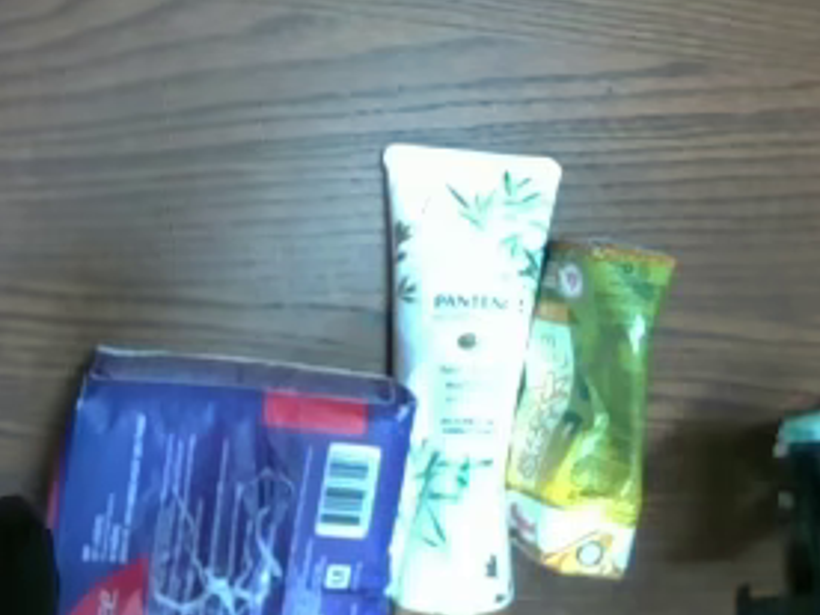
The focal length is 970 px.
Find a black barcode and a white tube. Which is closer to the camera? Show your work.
Black barcode: pixel (352, 470), depth ≈ 35.2 cm
White tube: pixel (470, 197), depth ≈ 41.4 cm
Depths: 35.2 < 41.4
Closer: black barcode
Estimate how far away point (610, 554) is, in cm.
37.9
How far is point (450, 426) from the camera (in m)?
0.38
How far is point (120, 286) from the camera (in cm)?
38.4
